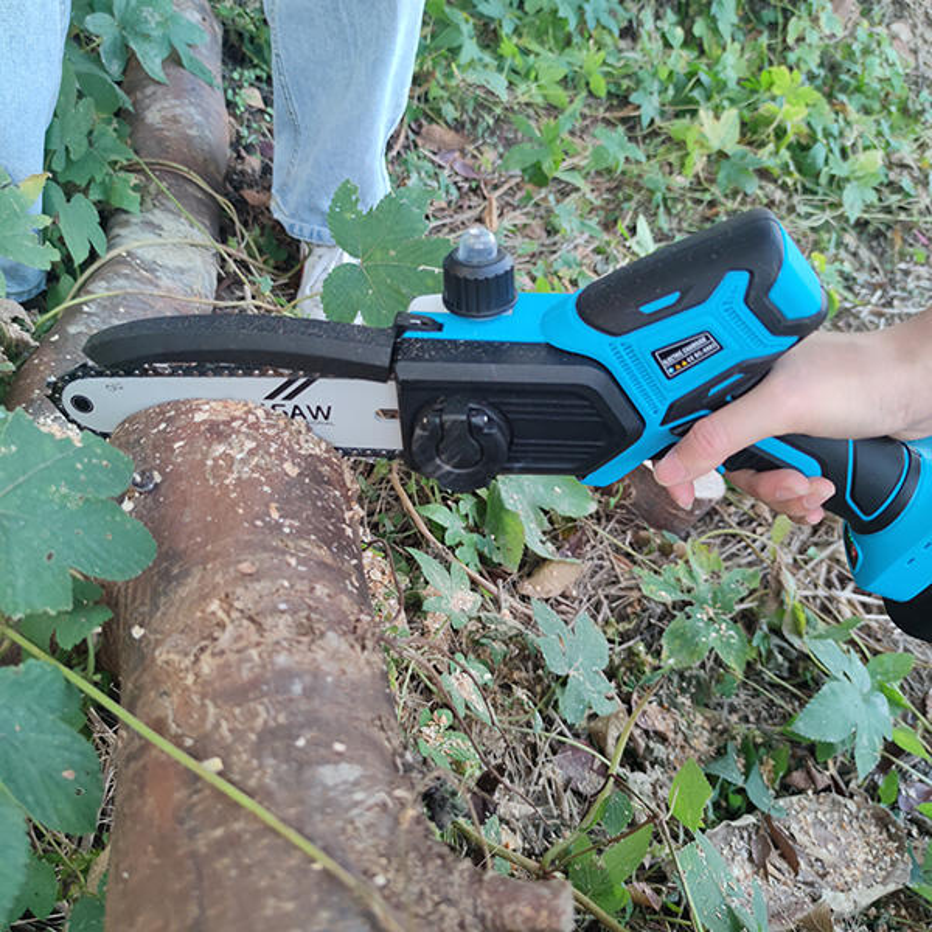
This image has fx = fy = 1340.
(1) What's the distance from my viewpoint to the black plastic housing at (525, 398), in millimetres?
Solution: 815 millimetres or so.
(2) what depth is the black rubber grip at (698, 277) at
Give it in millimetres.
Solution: Maybe 787 millimetres.
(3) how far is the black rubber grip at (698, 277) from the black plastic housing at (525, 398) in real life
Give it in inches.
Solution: About 4.9 inches apart.
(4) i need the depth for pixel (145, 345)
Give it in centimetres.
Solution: Roughly 79.4 centimetres from the viewpoint.
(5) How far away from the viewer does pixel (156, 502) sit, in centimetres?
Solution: Around 77.1 centimetres.
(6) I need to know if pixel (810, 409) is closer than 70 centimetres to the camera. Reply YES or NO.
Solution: NO.
